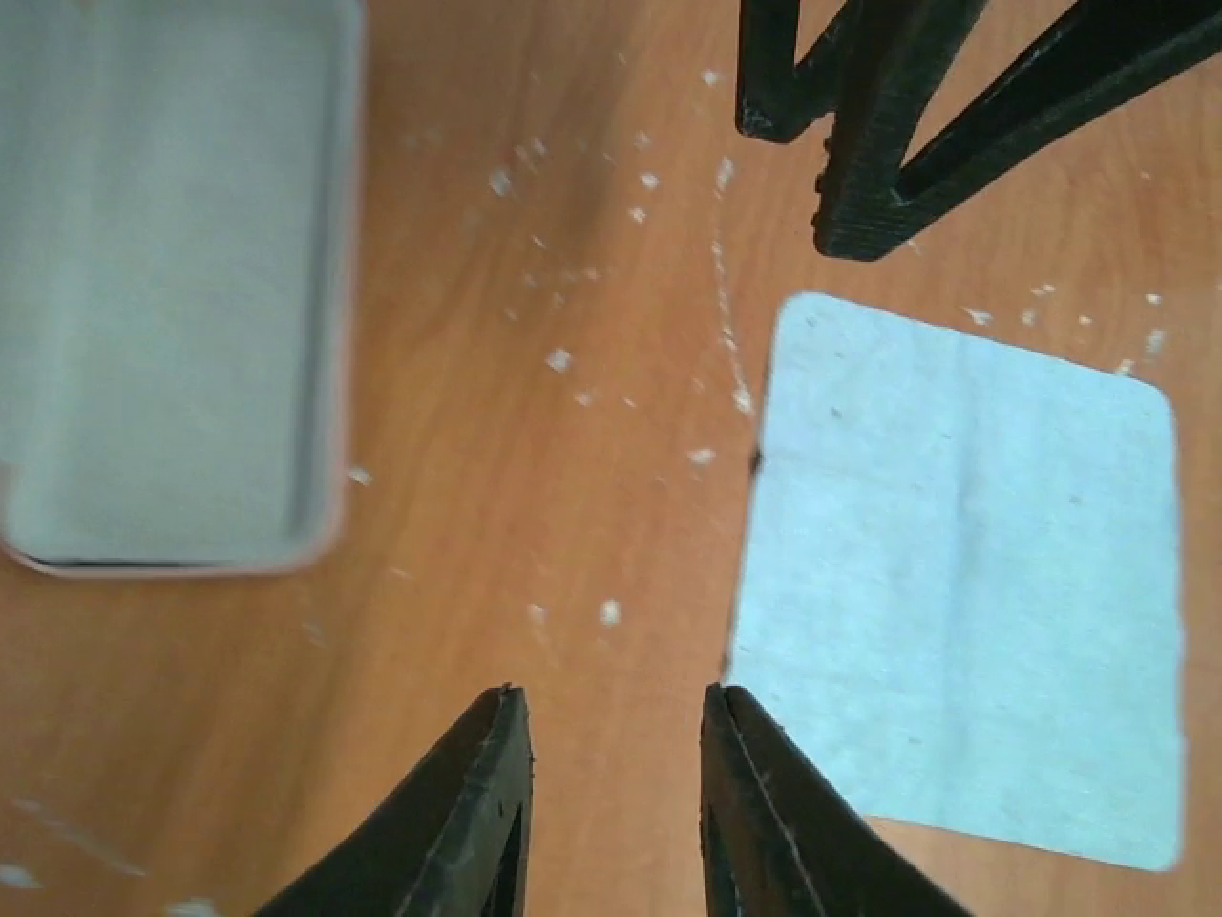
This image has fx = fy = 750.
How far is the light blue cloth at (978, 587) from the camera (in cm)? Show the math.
Actual size ~ 14.0 cm
Endpoints: (943, 827), (1013, 348)
Size in pixels = sqrt((1013 - 943)**2 + (827 - 348)**2) = 484 px
Distance from the camera = focal length * actual size / size in pixels = 750 * 14.0 / 484 = 21.7 cm
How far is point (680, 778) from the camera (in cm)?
18.1
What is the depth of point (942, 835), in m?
0.189
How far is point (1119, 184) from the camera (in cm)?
25.5
